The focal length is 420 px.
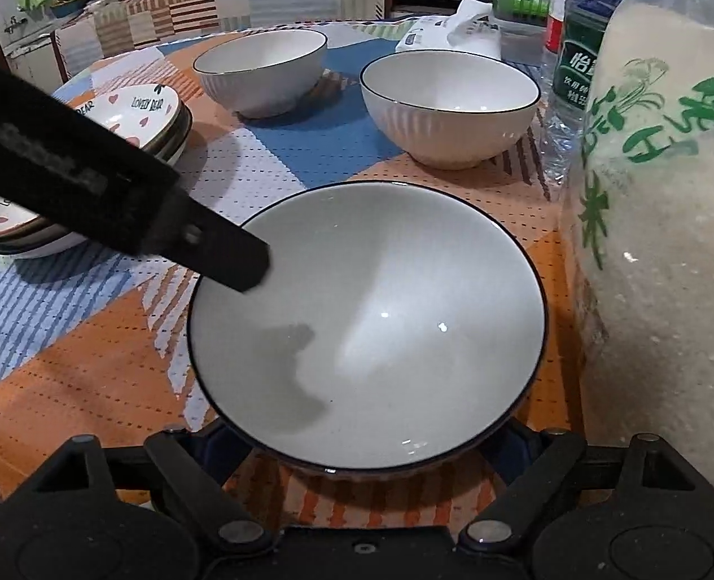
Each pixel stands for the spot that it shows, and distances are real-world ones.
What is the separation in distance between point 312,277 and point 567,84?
200 mm

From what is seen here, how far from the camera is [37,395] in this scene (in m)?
0.182

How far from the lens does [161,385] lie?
0.607 ft

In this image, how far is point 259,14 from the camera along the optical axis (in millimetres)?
1149

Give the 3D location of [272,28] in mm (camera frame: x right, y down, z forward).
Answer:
(-133, -414, 562)

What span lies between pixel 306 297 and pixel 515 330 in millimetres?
79

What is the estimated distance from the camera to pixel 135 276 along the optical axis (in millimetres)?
233

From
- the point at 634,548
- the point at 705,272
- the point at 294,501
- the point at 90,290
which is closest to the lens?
the point at 634,548

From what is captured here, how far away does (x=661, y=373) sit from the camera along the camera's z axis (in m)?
0.092

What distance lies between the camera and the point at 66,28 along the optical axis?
115.1 centimetres

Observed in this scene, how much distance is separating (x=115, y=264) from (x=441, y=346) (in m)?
0.210

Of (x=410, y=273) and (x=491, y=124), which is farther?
(x=491, y=124)

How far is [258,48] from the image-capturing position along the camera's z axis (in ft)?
1.187

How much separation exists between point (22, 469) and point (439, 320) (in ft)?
0.728

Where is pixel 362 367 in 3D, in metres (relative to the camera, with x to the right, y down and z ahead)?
(0.002, 0.030, 0.162)

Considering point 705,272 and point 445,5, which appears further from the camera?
point 445,5

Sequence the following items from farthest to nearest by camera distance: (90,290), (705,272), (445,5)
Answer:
(445,5)
(90,290)
(705,272)

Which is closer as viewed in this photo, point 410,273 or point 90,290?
point 410,273

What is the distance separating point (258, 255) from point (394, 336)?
0.212 ft

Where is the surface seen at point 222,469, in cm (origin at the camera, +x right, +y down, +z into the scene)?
(-3.7, 4.8, 10.3)

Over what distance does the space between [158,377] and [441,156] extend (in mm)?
208

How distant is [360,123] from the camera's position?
32.8 centimetres

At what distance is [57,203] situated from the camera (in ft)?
0.213
